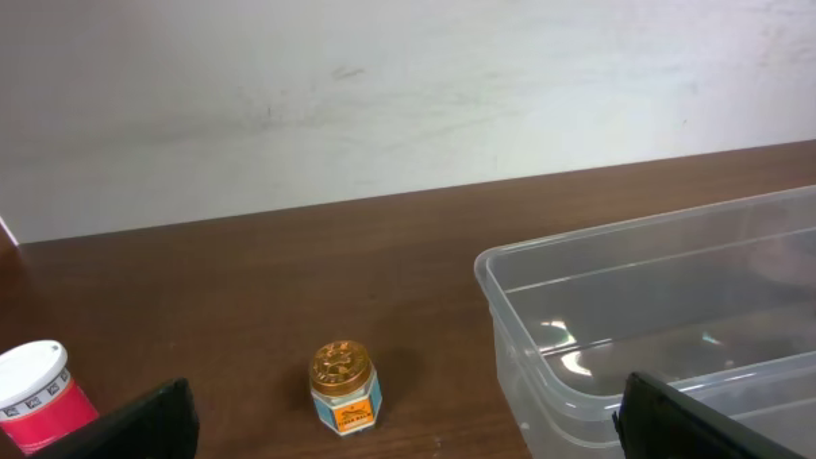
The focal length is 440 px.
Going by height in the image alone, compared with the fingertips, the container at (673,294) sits higher.
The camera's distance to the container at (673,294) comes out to 0.32 metres.
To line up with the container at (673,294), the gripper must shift right.
